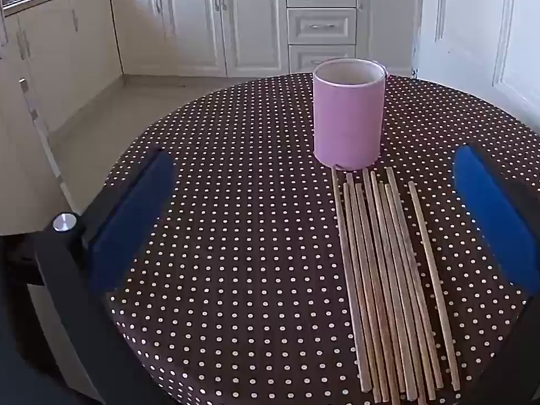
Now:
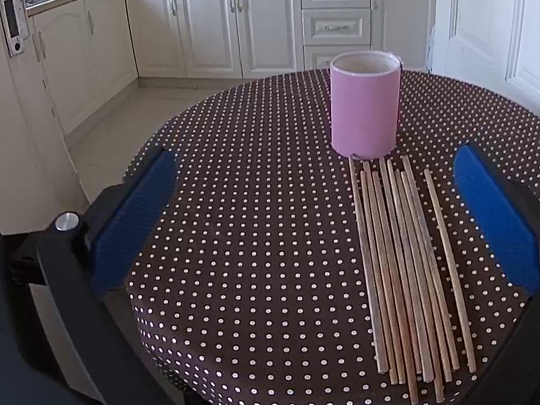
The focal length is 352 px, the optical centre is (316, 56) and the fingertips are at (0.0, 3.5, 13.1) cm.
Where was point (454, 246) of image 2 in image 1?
[439, 263]
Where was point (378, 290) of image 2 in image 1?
[360, 308]
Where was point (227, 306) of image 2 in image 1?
[209, 323]
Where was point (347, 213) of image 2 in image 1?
[329, 226]
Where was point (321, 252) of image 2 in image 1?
[303, 267]
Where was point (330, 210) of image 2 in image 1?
[312, 223]
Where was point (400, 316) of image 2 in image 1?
[383, 336]
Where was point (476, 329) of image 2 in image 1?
[460, 347]
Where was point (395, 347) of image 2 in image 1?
[378, 366]
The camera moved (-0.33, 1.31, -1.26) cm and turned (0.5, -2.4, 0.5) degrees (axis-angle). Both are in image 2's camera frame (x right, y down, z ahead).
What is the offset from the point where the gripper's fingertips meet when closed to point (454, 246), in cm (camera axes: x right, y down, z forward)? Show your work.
Same point in image 1: (439, 263)
Lens distortion: too large to triangulate
Depth by eye ≈ 28.9 cm
Right of the camera ≈ 13.5 cm
Down from the camera ≈ 18.6 cm
Offset = (right, down, depth) - fingertips = (13.5, 18.6, 28.9) - (0.0, 3.5, 13.1) = (13.5, 15.1, 15.8) cm
Between the fingers? no
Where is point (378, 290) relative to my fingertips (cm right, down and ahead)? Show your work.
Same point in image 1: (360, 308)
Lens distortion: too large to triangulate
Depth by eye ≈ 24.6 cm
Right of the camera ≈ 5.2 cm
Down from the camera ≈ 19.7 cm
Offset = (right, down, depth) - fingertips = (5.2, 19.7, 24.6) - (0.0, 3.5, 13.1) = (5.2, 16.2, 11.5) cm
Between the fingers? no
